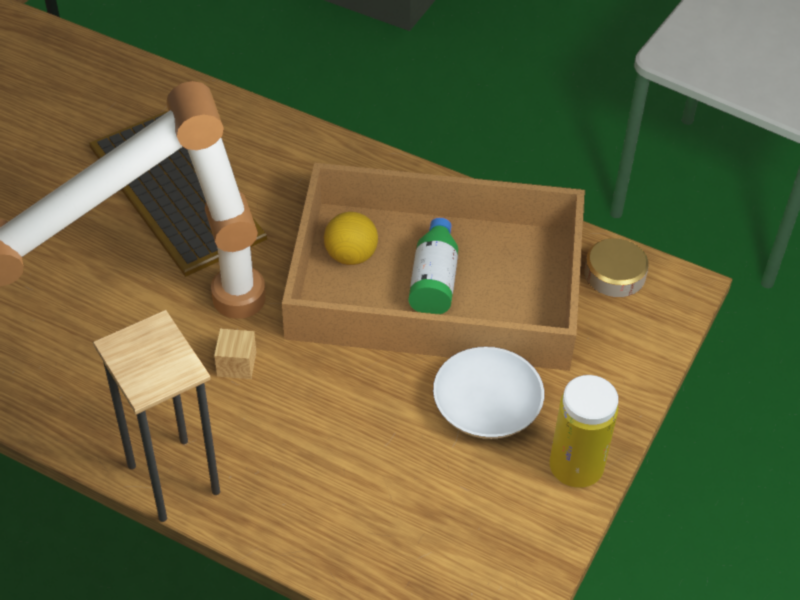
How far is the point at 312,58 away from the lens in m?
3.61

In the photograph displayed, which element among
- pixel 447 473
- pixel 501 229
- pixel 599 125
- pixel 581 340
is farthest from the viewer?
pixel 599 125

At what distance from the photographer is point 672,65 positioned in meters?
2.93

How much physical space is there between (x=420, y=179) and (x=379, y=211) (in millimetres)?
90

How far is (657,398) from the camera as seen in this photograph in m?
1.83

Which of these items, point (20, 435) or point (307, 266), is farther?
point (307, 266)

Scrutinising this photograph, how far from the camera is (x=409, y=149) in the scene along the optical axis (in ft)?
11.18

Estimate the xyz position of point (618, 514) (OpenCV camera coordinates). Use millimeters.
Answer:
(428, 420, 2768)

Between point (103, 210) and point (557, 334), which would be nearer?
point (557, 334)

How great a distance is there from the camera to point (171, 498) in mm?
1721

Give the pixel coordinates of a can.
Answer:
[616, 267]

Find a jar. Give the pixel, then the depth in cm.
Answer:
(583,431), 164.3 cm

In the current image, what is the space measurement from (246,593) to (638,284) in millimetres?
1101

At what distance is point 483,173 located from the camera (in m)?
3.36

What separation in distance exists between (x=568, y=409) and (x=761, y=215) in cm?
180.4

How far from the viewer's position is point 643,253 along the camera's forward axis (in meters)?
1.95

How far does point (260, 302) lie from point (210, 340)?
0.277 ft

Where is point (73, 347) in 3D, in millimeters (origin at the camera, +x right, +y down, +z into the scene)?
(-431, 63, 1866)

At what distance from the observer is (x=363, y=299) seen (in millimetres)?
1924
